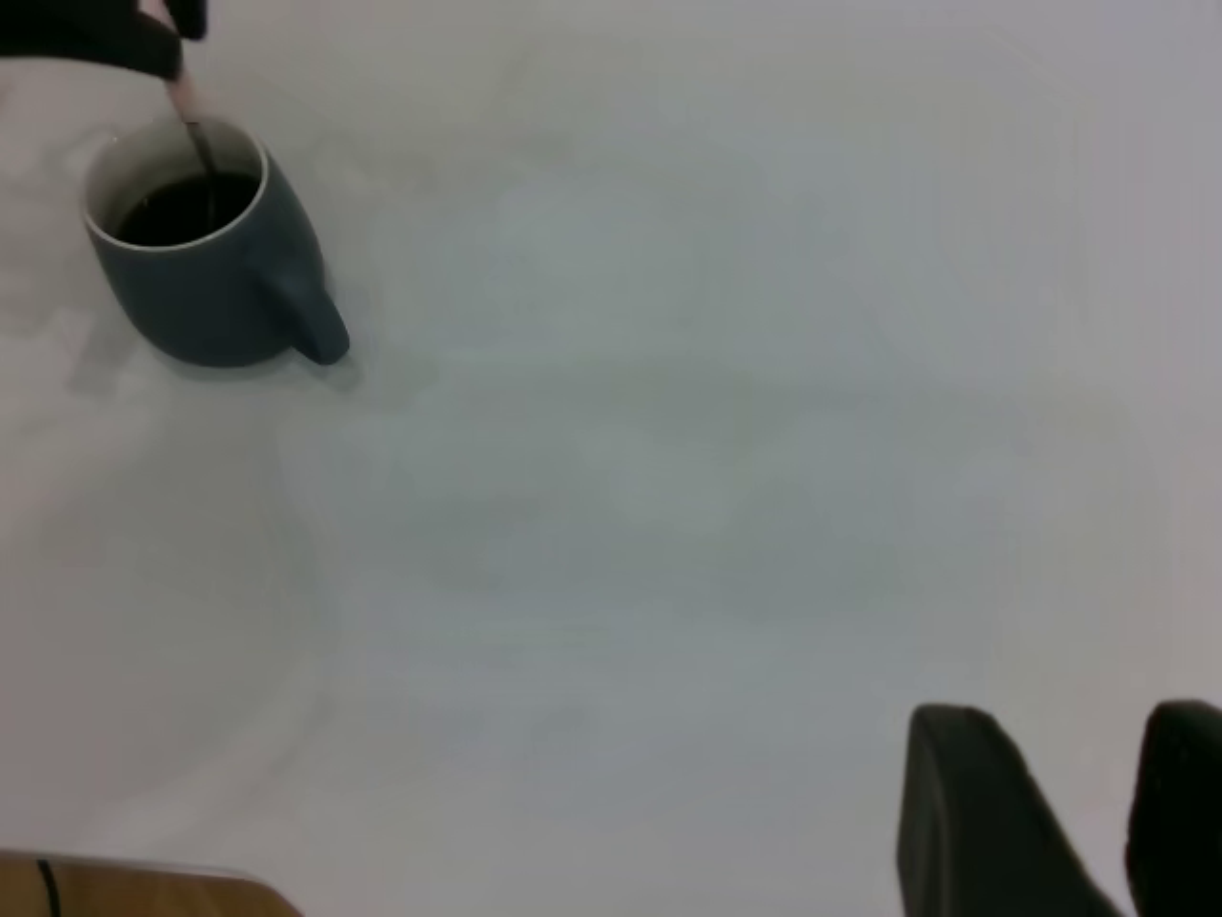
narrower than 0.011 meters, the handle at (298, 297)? no
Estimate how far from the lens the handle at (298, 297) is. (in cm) Depth: 54.0 centimeters.
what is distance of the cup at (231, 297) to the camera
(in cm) Roughly 53.9 centimeters.
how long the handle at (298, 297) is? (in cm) Around 5.9 centimeters, longest side.
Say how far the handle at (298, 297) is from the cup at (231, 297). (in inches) I'd say 1.2 inches.
